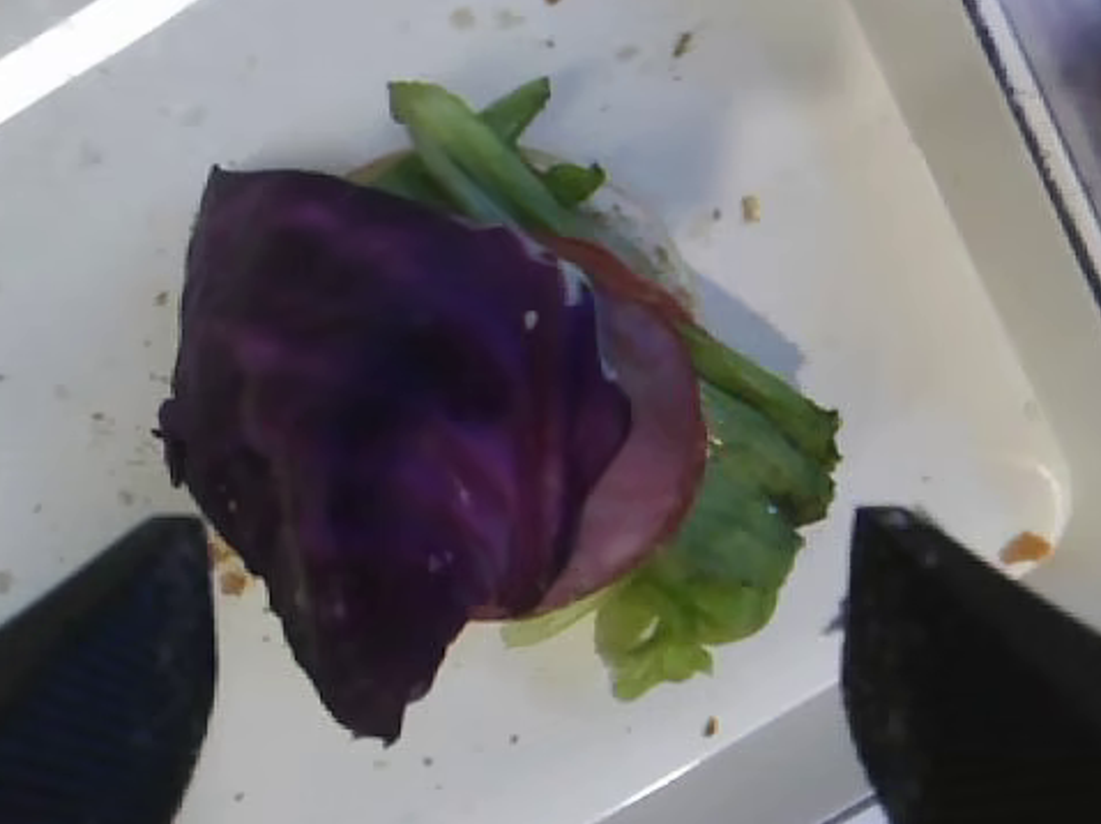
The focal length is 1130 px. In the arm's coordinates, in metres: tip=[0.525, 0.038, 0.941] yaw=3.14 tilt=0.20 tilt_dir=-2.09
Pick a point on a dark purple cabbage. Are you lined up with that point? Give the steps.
Dark purple cabbage: pixel (381, 408)
Where the gripper would land: (493, 456)
Error right in the image ≈ -0.016 m
Error up in the image ≈ 0.008 m
Image right, in the arm's axes = (cos(yaw), sin(yaw)) = (cos(3.14), sin(3.14)) = (-1.000, 0.002)
Image up, in the arm's axes = (-sin(yaw), cos(yaw)) = (-0.002, -1.000)
Move = error right × image right + error up × image up = -0.016 × (-1.000, 0.002) + 0.008 × (-0.002, -1.000) = (0.016, -0.008) m
Goal = tip + move = (0.525, 0.038) + (0.016, -0.008) = (0.541, 0.030) m
Length of the move = √(0.016² + (-0.008)²) = 0.018 m
Lined up (within 0.02 m)? 0.018 < 0.02, so yes
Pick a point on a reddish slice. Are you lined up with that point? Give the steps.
Reddish slice: pixel (657, 445)
Where the gripper would land: (493, 456)
Error right in the image ≈ 0.026 m
Error up in the image ≈ -0.001 m
Image right, in the arm's axes = (cos(yaw), sin(yaw)) = (cos(3.14), sin(3.14)) = (-1.000, 0.002)
Image up, in the arm's axes = (-sin(yaw), cos(yaw)) = (-0.002, -1.000)
Move = error right × image right + error up × image up = 0.026 × (-1.000, 0.002) + (-0.001) × (-0.002, -1.000) = (-0.026, 0.001) m
Goal = tip + move = (0.525, 0.038) + (-0.026, 0.001) = (0.499, 0.039) m
Length of the move = √((-0.026)² + 0.001²) = 0.026 m
Lined up (within 0.02 m)? 0.026 ≥ 0.02, so no
